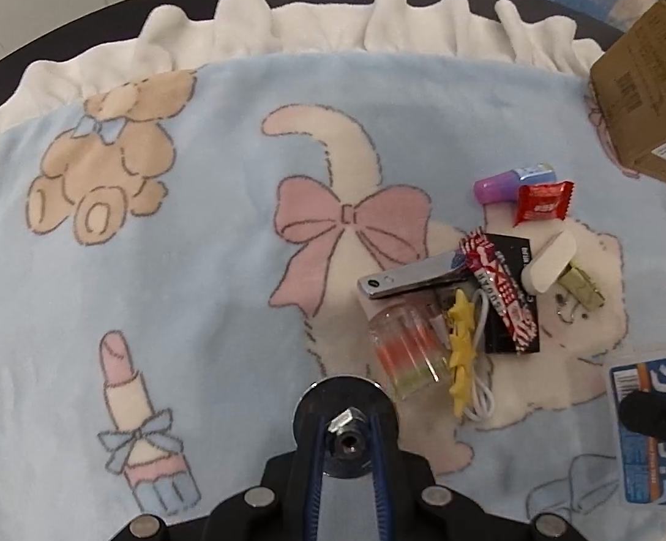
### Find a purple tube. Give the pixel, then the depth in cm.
(513, 184), 19.0 centimeters

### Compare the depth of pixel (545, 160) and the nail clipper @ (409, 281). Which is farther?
pixel (545, 160)

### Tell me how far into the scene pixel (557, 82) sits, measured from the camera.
approximately 24.0 centimeters

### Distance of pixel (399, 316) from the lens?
approximately 16.6 centimeters

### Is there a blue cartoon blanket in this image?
yes

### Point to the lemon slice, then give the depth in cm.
not in this picture

